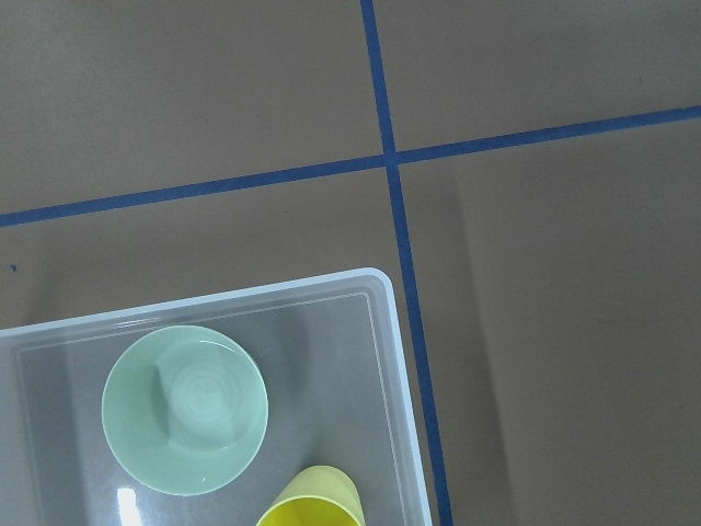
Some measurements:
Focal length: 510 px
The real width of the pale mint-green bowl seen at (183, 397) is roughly 12 cm.
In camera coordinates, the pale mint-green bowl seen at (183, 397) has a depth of 40 cm.
